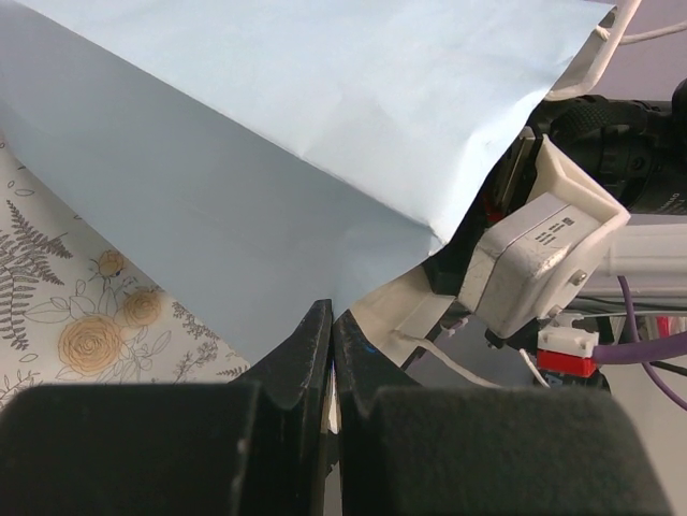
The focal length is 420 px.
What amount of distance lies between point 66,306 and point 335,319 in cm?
23.8

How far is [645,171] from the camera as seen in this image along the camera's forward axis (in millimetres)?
201

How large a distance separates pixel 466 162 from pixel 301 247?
0.060 metres

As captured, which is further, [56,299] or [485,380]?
[485,380]

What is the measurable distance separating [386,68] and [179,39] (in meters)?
0.084

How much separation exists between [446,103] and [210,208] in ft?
0.307

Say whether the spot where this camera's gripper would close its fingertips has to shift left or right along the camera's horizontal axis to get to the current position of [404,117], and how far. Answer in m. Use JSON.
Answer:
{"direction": "right", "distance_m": 0.024}

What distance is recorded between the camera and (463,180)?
0.123m

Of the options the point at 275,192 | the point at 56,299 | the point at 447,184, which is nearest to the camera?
the point at 447,184

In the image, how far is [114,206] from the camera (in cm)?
20.5

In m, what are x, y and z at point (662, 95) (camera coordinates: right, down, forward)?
(0.452, -0.230, 0.574)

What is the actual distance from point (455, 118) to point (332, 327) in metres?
0.076

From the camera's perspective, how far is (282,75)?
5.78 inches

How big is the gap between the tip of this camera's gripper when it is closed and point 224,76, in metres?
0.092

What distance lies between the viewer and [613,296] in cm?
71.5

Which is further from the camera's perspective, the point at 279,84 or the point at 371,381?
the point at 279,84

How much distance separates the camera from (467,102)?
0.450 feet

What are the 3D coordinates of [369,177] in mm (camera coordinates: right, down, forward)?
(10, -25, 126)

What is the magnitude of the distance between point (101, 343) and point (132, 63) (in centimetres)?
20.6

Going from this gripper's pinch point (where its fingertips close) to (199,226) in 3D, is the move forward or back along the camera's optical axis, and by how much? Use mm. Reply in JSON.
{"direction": "forward", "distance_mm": 22}

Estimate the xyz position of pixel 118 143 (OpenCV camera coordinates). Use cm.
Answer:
(-9.5, -5.2, 18.3)

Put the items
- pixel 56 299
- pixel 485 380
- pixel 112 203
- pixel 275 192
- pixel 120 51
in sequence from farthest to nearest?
pixel 485 380, pixel 56 299, pixel 112 203, pixel 120 51, pixel 275 192

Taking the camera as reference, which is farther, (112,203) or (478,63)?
(112,203)

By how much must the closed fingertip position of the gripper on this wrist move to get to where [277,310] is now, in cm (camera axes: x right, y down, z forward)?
(-2.1, 0.1, 1.4)

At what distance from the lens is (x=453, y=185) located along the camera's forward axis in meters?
0.122

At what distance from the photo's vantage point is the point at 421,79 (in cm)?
14.4

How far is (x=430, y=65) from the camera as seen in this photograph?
0.148m
